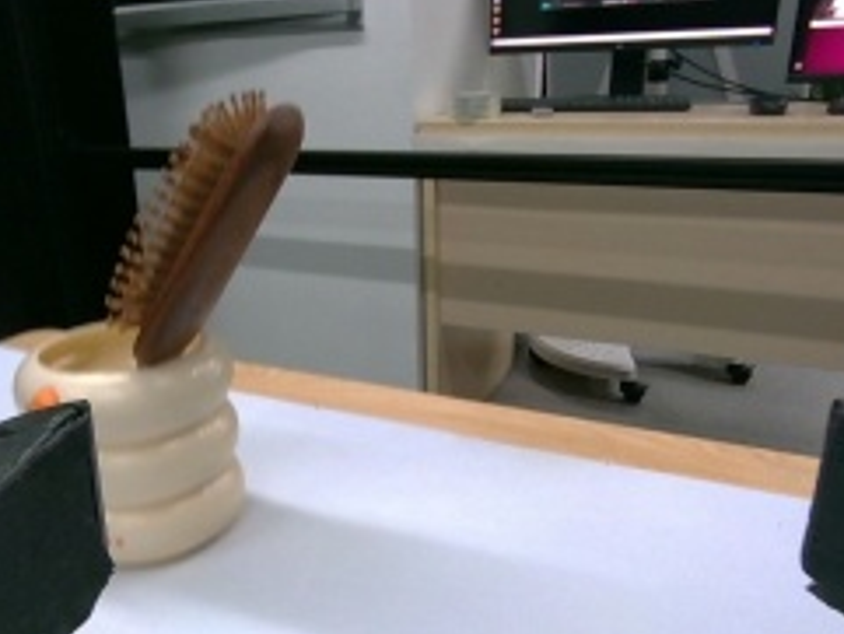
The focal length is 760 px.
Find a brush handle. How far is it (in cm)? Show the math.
Pixel: (180, 302)
Endpoints: (148, 364), (292, 107)
Size in the image = sqrt((292 - 148)^2 + (364 - 107)^2) = 295 px
Actual size ≈ 12.6 cm
Distance from the camera = focal length * actual size / size in the image = 760 * 12.6 / 295 = 32.5 cm
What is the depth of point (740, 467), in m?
0.48
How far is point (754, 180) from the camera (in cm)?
100.0
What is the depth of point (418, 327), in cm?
163.1
